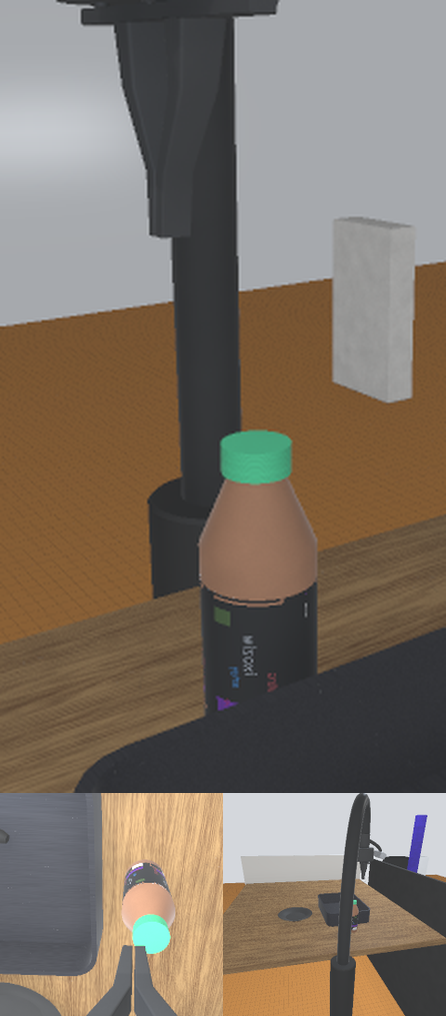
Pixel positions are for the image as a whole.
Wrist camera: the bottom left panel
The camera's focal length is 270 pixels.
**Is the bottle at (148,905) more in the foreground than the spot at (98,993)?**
yep

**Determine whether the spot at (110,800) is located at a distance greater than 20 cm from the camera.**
yep

